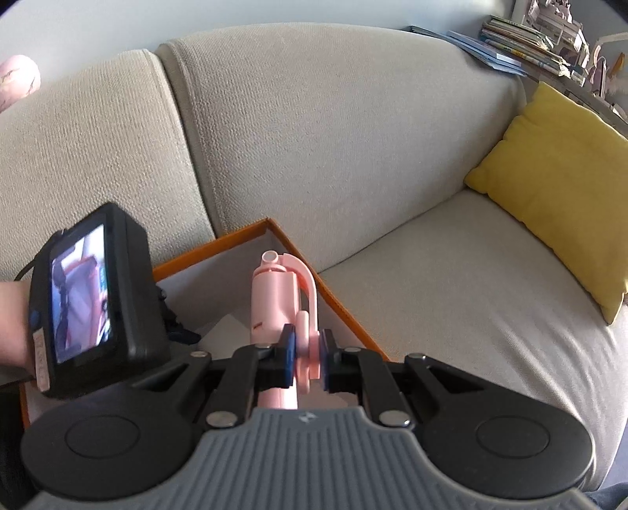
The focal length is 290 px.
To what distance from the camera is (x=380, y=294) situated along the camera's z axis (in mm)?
353

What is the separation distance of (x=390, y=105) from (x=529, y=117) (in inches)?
17.84

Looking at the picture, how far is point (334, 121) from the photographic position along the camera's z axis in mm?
291

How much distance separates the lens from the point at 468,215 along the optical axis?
46.7cm

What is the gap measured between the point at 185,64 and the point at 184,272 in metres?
0.188

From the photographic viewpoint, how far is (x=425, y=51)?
1.098 feet

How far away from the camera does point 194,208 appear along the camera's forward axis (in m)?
0.249

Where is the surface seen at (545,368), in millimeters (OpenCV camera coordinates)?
(296, 132, 273)

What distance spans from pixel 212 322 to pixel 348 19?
55.9 cm

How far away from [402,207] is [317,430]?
0.414m

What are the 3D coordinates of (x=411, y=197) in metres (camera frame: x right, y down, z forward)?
(0.149, -0.107, 0.430)

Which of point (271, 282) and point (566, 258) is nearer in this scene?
point (271, 282)

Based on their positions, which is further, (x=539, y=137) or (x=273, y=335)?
(x=539, y=137)

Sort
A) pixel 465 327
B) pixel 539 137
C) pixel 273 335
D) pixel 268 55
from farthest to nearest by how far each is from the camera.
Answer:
pixel 539 137
pixel 465 327
pixel 268 55
pixel 273 335

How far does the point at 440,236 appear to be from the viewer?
426 millimetres

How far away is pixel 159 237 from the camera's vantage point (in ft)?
0.768

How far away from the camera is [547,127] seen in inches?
17.34

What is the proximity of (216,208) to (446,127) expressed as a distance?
14.92 inches

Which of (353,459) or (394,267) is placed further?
(394,267)

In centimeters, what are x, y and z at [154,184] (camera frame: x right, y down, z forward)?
(-13.6, -6.9, 21.4)

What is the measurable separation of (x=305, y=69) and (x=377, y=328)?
291 mm

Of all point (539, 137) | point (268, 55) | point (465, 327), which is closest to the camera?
point (268, 55)

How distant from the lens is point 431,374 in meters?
0.074
